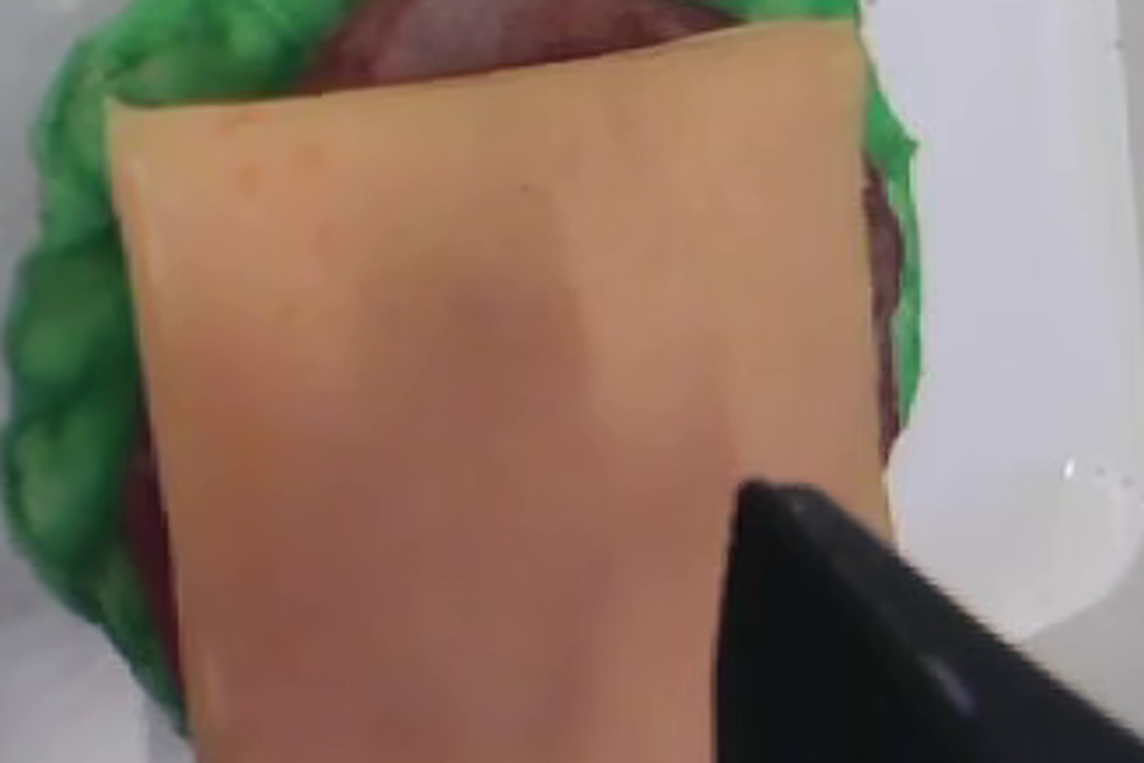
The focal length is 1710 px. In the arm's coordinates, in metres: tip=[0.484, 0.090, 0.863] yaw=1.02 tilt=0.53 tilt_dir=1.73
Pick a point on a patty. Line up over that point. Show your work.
Patty: at (467, 12)
Spot straight below the gripper: (195, 470)
Error right in the image ≈ 0.031 m
Error up in the image ≈ 0.040 m
Image right, in the arm's axes = (cos(yaw), sin(yaw)) = (cos(1.02), sin(1.02)) = (0.523, 0.852)
Image up, in the arm's axes = (-sin(yaw), cos(yaw)) = (-0.852, 0.523)
Move = error right · image right + error up · image up = 0.031 · (0.523, 0.852) + 0.040 · (-0.852, 0.523) = (-0.018, 0.047) m
New position = tip + move = (0.484, 0.090) + (-0.018, 0.047) = (0.466, 0.137) m
Length of the move = √((-0.018)² + 0.047²) = 0.050 m
Lined up before the move (within 0.02 m)? 0.050 ≥ 0.02, so no
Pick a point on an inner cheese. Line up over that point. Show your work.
Inner cheese: at (481, 334)
Spot straight below the gripper: (195, 470)
Error right in the image ≈ 0.028 m
Error up in the image ≈ 0.010 m
Image right, in the arm's axes = (cos(yaw), sin(yaw)) = (cos(1.02), sin(1.02)) = (0.523, 0.852)
Image up, in the arm's axes = (-sin(yaw), cos(yaw)) = (-0.852, 0.523)
Move = error right · image right + error up · image up = 0.028 · (0.523, 0.852) + 0.010 · (-0.852, 0.523) = (0.006, 0.029) m
New position = tip + move = (0.484, 0.090) + (0.006, 0.029) = (0.490, 0.119) m
Length of the move = √(0.006² + 0.029²) = 0.030 m
Lined up before the move (within 0.02 m)? 0.030 ≥ 0.02, so no
